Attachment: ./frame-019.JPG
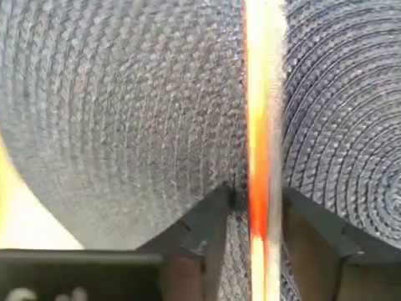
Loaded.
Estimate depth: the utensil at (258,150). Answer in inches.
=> It's roughly 3.8 inches from the lens.
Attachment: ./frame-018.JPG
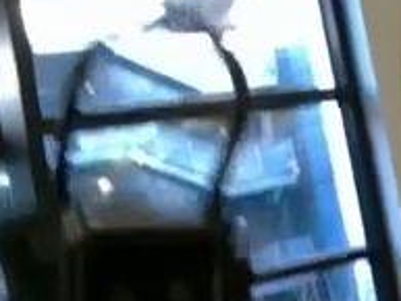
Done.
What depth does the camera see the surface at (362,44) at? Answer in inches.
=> 122.5 inches from the camera.
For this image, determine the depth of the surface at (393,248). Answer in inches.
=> 121.5 inches, roughly.
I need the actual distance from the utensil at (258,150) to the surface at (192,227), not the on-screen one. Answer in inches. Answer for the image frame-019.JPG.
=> My estimate is 1.6 inches.
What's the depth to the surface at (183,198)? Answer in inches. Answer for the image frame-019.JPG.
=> Somewhere near 4.2 inches.
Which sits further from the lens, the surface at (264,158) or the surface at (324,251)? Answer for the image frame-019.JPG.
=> Farther: the surface at (264,158)
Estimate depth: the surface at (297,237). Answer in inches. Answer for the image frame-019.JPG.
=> Depth: 3.1 inches.
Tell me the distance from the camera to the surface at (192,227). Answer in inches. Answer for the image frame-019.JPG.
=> That's 2.8 inches.
